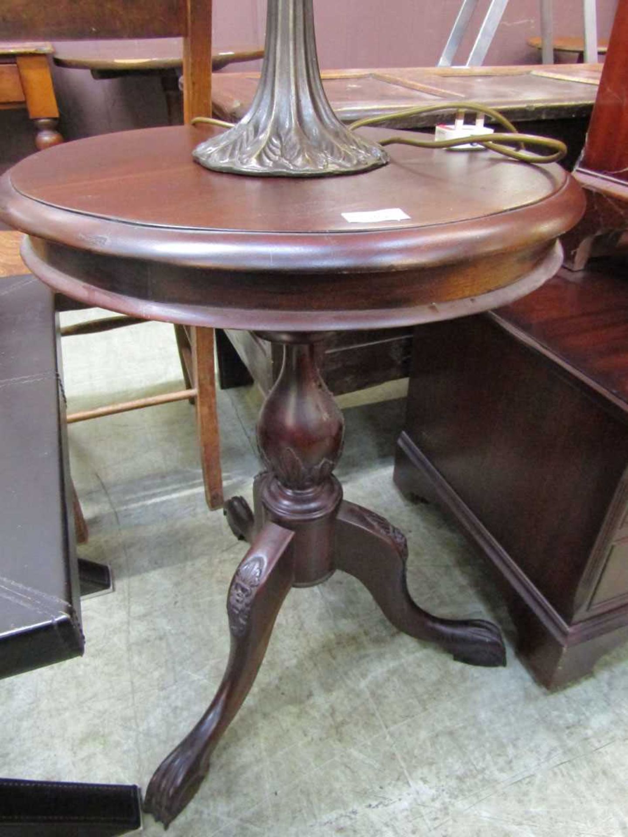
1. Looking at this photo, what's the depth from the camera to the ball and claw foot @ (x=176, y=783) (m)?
approx. 0.747 meters
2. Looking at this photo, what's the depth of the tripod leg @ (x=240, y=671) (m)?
approx. 0.772 meters
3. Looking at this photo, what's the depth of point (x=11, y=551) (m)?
approx. 0.549 meters
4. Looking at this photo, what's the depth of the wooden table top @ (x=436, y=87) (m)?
approx. 1.156 meters
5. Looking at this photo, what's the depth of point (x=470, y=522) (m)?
approx. 0.973 meters
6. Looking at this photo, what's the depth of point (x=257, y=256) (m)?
approx. 0.482 meters
